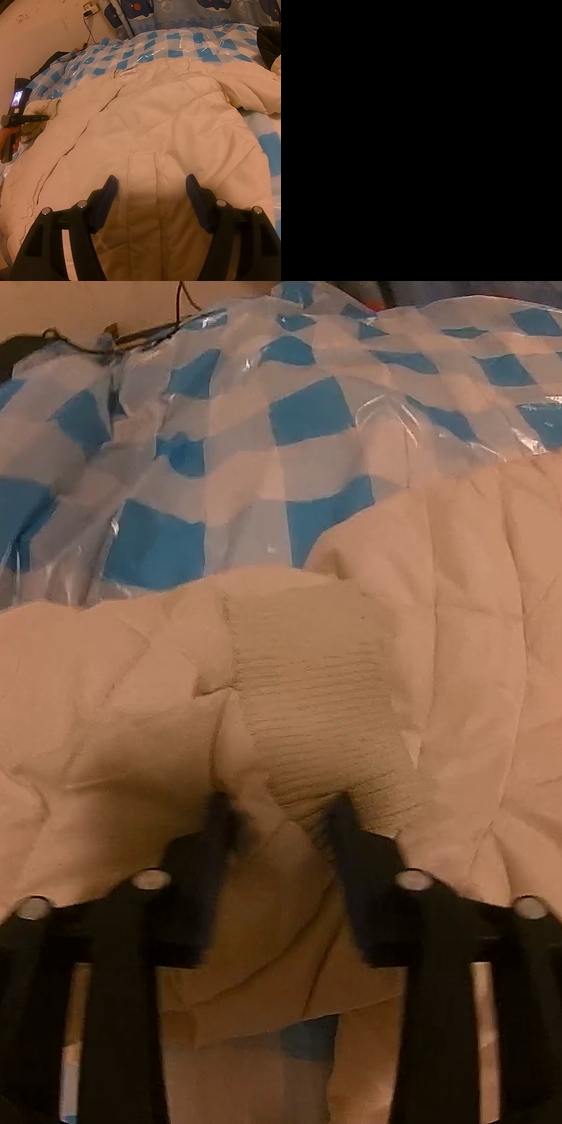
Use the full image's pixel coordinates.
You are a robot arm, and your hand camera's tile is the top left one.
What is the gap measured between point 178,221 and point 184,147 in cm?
6.8

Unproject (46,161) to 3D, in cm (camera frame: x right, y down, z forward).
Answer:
(-18.3, 3.9, 20.6)

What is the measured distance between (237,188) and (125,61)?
0.560 metres

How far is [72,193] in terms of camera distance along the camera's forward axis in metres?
0.121

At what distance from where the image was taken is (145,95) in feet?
0.575

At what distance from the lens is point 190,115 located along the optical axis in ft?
0.481

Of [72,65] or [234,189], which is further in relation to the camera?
[72,65]

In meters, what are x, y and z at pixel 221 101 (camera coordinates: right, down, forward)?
(0.107, -0.053, 0.149)

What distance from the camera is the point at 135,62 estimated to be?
1.409 feet

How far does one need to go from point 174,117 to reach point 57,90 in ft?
1.991

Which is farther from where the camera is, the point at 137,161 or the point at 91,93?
the point at 91,93

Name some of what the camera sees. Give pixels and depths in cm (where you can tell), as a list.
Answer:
- large white quilted jacket (162, 120): 15.4 cm
- dark garment (274, 45)
- cable (85, 24)
- curtain (172, 13)

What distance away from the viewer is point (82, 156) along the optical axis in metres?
0.148

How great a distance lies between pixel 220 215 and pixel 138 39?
0.759m

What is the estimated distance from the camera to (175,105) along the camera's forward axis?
159 millimetres

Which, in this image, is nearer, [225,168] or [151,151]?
[225,168]

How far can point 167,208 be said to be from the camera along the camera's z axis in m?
0.093

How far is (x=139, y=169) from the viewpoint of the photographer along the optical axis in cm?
12.3
